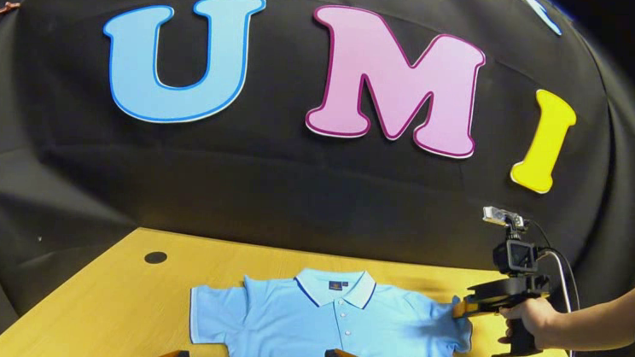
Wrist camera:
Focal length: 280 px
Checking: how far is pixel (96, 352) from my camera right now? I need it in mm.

Somewhere near 206 mm.

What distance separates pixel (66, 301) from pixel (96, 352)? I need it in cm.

16.2 cm

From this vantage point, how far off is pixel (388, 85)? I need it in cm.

Around 46.5 cm.

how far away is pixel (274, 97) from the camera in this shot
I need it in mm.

Roughly 472 mm.

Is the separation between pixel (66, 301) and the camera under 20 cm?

no

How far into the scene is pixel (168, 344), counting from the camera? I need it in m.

That's 0.272 m.

